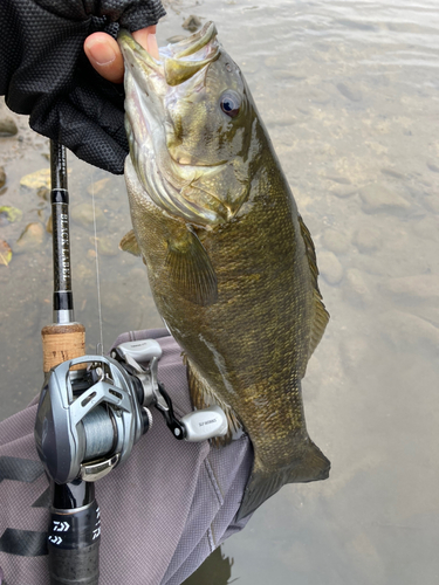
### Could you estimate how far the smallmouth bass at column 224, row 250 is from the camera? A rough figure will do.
It's 41 centimetres away.

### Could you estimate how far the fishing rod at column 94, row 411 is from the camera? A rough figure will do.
It's 38 centimetres away.

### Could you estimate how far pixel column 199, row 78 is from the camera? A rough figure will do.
It's 39 centimetres away.

